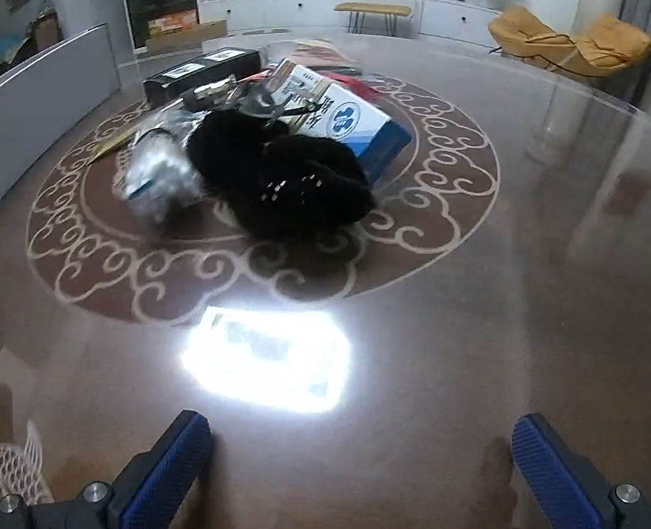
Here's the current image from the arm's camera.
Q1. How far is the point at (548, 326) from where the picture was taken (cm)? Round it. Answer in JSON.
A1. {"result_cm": 13}

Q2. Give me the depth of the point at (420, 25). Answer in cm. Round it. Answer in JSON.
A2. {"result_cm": 252}

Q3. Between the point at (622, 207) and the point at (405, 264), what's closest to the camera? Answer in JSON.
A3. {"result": "point at (405, 264)"}

